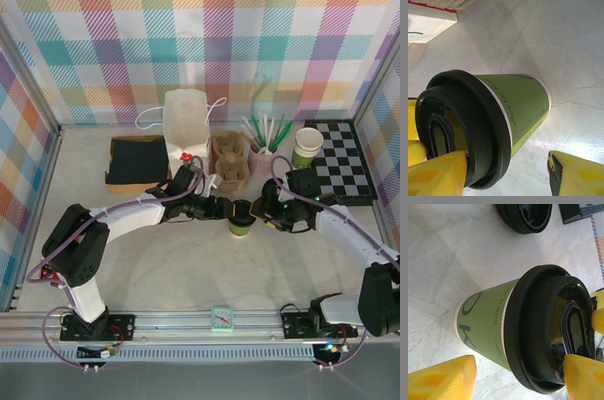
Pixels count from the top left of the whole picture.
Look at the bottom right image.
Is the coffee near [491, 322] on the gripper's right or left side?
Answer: left
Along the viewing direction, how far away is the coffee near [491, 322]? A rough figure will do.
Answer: 10cm
